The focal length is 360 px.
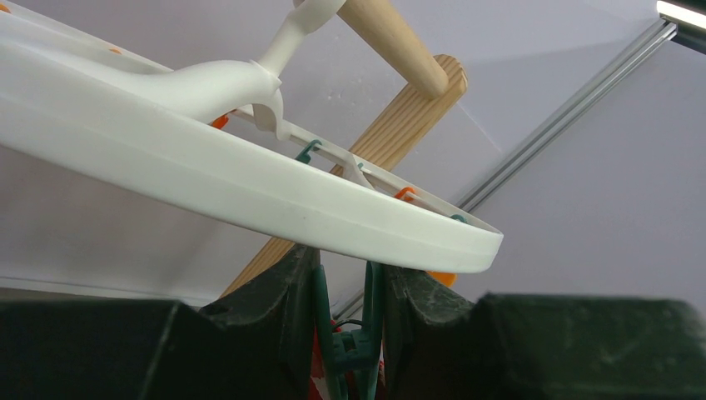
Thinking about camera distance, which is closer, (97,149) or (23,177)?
(97,149)

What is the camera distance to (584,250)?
653 mm

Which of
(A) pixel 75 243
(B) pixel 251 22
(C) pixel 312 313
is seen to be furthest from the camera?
(A) pixel 75 243

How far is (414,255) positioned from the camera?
0.337ft

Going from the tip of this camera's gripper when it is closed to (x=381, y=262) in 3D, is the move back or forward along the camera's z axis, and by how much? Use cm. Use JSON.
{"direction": "back", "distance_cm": 4.9}

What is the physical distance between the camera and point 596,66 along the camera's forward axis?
2.253 feet

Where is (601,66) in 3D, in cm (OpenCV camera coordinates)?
(48.3, -26.4, 69.0)

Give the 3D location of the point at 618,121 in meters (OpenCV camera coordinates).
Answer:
(0.503, -0.153, 0.674)

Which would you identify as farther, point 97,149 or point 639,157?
point 639,157

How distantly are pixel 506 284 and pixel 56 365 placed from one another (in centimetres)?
79.0

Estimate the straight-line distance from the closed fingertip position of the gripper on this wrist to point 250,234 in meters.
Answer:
0.524

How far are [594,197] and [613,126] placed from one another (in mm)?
144

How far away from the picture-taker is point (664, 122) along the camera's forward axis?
62.4 cm

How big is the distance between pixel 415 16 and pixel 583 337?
524mm

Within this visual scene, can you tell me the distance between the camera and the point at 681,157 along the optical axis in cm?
59.6

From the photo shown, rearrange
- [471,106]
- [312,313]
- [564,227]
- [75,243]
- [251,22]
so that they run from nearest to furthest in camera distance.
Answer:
[312,313]
[251,22]
[75,243]
[471,106]
[564,227]

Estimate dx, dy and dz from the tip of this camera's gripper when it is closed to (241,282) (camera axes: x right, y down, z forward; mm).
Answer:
(-135, 81, 294)

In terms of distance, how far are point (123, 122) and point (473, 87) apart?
2.011 feet

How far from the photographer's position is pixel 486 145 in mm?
720

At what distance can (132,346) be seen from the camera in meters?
0.032

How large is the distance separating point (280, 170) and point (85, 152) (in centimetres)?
4.0

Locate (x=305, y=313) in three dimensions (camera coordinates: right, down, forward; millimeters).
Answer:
(-13, 31, 101)

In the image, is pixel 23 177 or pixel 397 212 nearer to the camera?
pixel 397 212

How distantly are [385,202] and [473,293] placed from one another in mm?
742

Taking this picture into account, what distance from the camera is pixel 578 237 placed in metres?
0.667

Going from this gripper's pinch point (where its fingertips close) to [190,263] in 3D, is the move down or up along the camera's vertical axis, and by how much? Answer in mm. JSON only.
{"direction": "down", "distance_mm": 90}

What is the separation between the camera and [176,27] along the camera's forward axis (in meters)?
0.389
